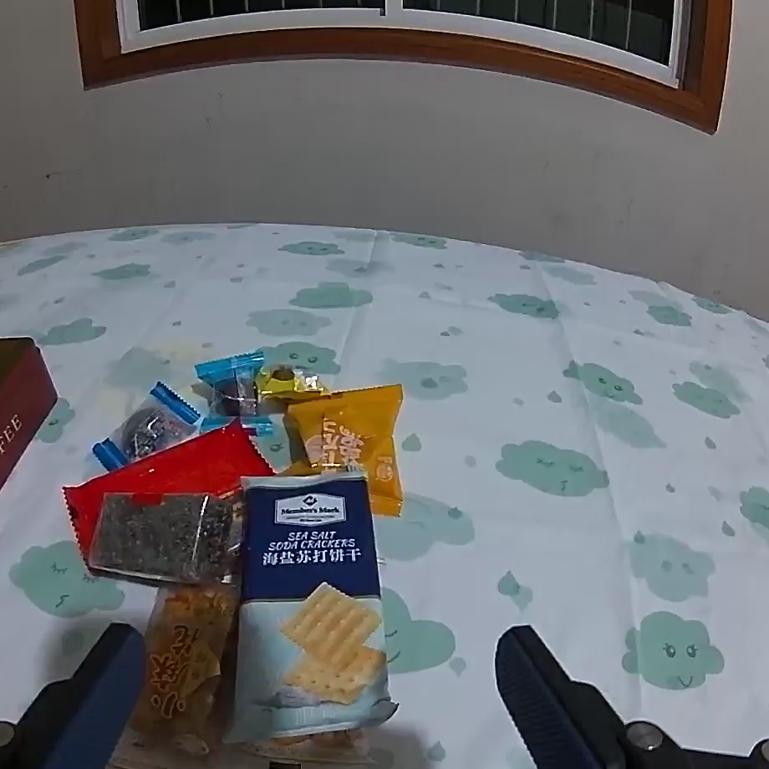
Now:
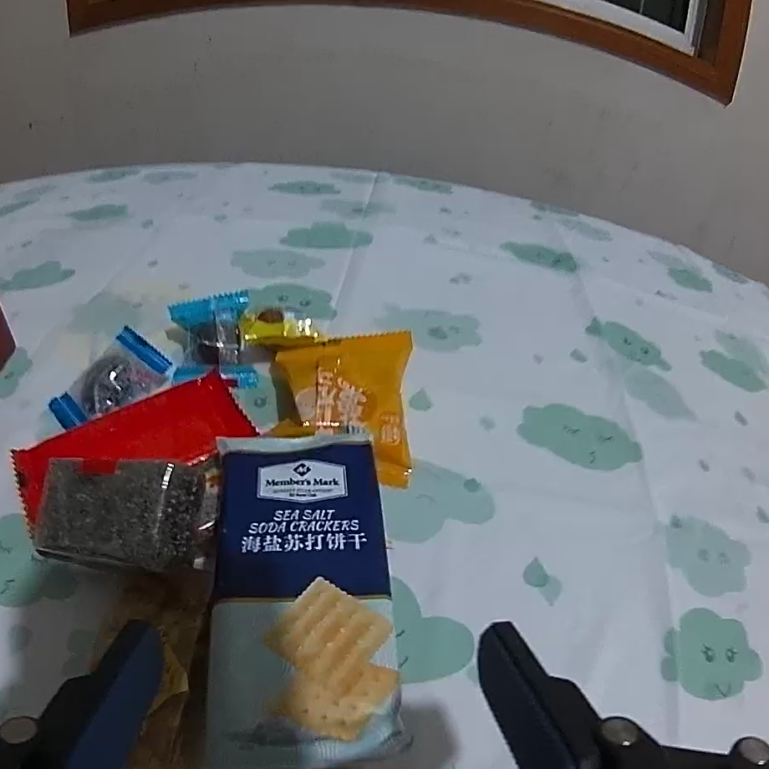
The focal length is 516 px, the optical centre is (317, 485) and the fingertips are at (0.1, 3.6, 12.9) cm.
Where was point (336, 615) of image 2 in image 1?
[337, 610]
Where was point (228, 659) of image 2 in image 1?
[252, 647]
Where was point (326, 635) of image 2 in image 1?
[329, 626]
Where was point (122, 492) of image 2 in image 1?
[167, 520]
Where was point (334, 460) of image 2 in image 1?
[335, 492]
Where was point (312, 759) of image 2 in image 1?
[318, 720]
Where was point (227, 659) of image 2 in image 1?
[251, 647]
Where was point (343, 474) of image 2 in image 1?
[342, 503]
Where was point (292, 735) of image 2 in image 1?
[302, 700]
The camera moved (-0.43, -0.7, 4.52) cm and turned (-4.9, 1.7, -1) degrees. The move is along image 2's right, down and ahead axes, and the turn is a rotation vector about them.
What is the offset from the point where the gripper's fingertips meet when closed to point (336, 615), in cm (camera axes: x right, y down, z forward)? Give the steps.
Same point in image 1: (337, 610)
Lens distortion: small
With the camera's turn undone = (337, 610) rotated by (4.9, -1.7, 1) degrees = (320, 564)
Parallax in y = 564 - 615 = -51 px
Pixels from centre = 564 - 485 = 79 px
Depth = (focal length * move down - pixels from centre * move ahead) / parallax = (516 * (-0.7) - 79 * 4.52) / (-51) = (-361.2 - 357.08) / (-51) = -718.28 / (-51) = 14.1 cm
Right of the camera = (x - centre x) * depth / focal length = (336 - 317) * 14.1 / 516 = 0.5 cm
Down from the camera = (y - centre y) * depth / focal length = (615 - 485) * 14.1 / 516 = 3.6 cm
From the fingertips = (right, down, depth) - fingertips = (0.5, 3.6, 14.1) - (0.1, 3.6, 12.9) = (0.4, 0.0, 1.2) cm
If I closed now, would that point be between the fingertips? maybe
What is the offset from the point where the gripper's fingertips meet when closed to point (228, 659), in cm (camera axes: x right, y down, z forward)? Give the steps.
Same point in image 1: (252, 647)
Lens distortion: small
With the camera's turn undone = (252, 647) rotated by (4.9, -1.7, 1) degrees = (236, 599)
Parallax in y = 599 - 659 = -60 px
Pixels from centre = 599 - 485 = 114 px
Depth = (focal length * move down - pixels from centre * move ahead) / parallax = (516 * (-0.7) - 114 * 4.52) / (-60) = (-361.2 - 515.28) / (-60) = -876.48 / (-60) = 14.6 cm
Right of the camera ~ -2.6 cm
Down from the camera ~ 5.2 cm
From the fingertips = (right, down, depth) - fingertips = (-2.6, 5.2, 14.6) - (0.1, 3.6, 12.9) = (-2.7, 1.6, 1.7) cm
If I closed now, would that point be between the fingertips? no
